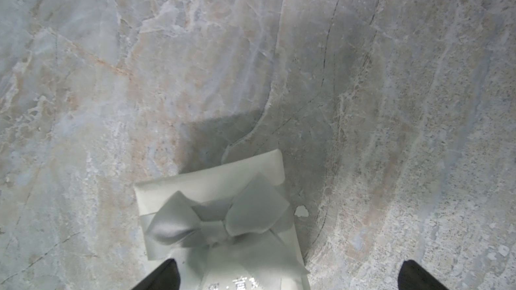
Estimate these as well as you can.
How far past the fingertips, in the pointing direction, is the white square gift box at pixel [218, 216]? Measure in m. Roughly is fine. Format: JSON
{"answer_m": 0.02}
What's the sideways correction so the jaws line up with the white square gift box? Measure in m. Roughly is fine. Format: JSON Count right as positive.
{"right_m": -0.03}
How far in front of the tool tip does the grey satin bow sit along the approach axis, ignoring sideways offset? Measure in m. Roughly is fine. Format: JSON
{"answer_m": 0.01}
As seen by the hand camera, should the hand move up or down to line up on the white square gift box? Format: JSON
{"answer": "up"}
